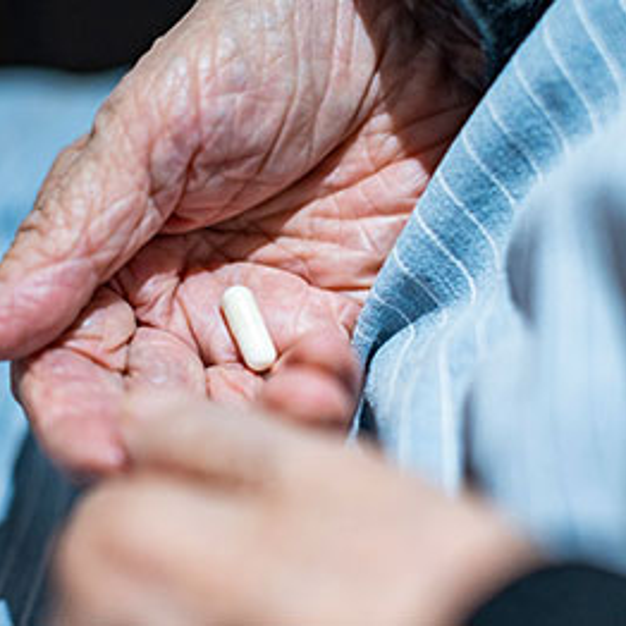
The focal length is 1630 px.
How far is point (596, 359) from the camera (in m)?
0.25
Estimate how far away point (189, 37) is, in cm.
33.1
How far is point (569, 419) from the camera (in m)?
0.25
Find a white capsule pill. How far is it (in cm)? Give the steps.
Location: (247, 328)
Endpoints: (230, 287), (266, 369)
Span in pixels = sqrt((266 - 230)^2 + (369 - 287)^2) = 90 px
Physical span: about 1.8 cm
Distance = focal length * physical span / span in pixels = 1630 * 1.8 / 90 = 32.6 cm
